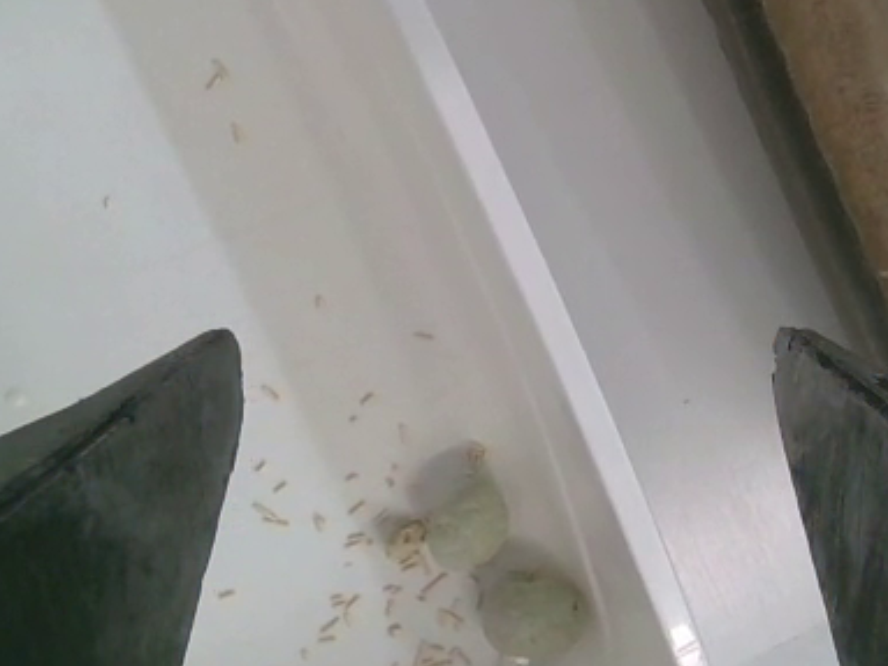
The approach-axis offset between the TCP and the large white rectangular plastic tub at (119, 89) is six inches.
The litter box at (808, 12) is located six inches from the end effector's fingertips.
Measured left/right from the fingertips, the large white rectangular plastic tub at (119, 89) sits five inches left.
